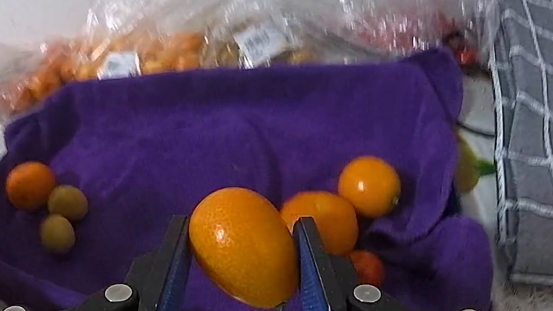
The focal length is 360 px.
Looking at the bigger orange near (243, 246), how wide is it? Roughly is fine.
3 centimeters
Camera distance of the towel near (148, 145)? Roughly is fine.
28 centimeters
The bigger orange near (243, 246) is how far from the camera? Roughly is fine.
10 centimeters
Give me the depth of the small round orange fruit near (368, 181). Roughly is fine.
18 centimeters
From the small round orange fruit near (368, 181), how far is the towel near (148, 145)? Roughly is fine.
18 centimeters
